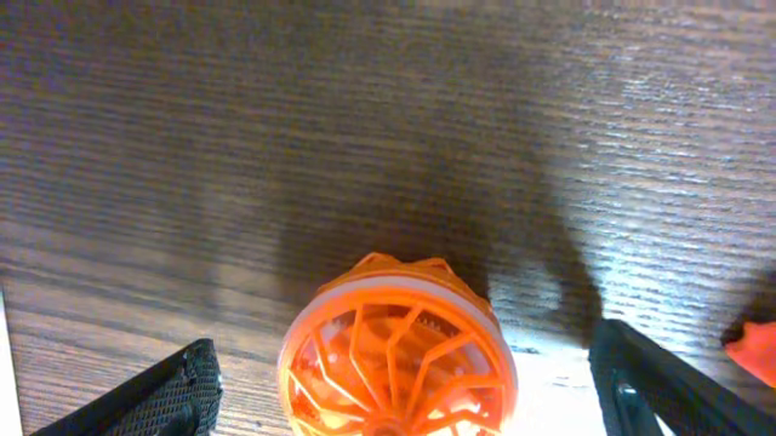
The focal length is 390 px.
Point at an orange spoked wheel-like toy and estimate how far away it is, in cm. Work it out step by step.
Position in the image: (397, 363)
Edges: (285, 344), (506, 344)
Size in the image = 506 - 285 = 221 px
Physical size: about 4.6 cm
Depth = focal length * physical size / size in the image = 390 * 4.6 / 221 = 8.1 cm
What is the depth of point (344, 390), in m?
0.078
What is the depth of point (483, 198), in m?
0.094
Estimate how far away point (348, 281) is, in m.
0.084
